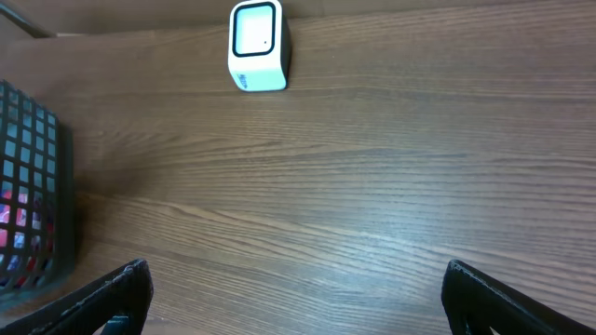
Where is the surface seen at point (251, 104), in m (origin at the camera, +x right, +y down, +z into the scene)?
(-0.074, -0.105, 0.516)

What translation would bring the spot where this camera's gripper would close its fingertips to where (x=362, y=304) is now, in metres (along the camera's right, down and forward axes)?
(0.081, 0.131, 0.265)

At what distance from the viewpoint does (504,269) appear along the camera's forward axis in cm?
33.4

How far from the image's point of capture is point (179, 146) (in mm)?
525

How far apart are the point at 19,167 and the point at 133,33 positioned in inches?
15.26

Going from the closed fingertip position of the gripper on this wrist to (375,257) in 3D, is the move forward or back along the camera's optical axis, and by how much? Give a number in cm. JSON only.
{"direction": "forward", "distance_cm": 28.1}

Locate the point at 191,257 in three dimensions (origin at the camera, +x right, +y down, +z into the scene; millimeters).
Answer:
(-153, 134, 443)

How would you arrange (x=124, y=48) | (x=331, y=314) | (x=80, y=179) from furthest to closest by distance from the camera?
(x=124, y=48) > (x=80, y=179) > (x=331, y=314)

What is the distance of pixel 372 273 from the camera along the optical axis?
0.370 metres

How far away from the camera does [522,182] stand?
0.361 metres

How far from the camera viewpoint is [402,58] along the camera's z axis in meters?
0.470

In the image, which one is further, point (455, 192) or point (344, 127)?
point (344, 127)

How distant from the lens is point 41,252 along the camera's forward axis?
1.449 ft

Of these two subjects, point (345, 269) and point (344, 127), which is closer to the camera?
point (345, 269)

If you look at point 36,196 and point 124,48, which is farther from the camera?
point 124,48

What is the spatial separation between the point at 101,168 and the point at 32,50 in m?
0.494

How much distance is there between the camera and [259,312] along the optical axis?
389mm

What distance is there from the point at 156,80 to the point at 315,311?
20.42 inches

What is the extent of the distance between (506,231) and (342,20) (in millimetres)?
411

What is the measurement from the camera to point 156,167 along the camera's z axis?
522mm

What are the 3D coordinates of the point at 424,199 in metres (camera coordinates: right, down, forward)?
(0.165, 0.043, 0.385)

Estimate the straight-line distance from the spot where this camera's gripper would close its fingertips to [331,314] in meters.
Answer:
0.310

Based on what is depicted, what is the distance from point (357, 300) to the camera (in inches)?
14.31

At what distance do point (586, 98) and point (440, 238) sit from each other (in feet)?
0.846

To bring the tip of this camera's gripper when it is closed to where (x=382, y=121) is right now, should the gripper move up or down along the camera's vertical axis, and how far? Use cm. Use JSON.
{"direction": "up", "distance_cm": 10.0}

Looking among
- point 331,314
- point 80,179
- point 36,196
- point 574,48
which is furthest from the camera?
point 80,179

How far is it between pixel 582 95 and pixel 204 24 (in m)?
0.641
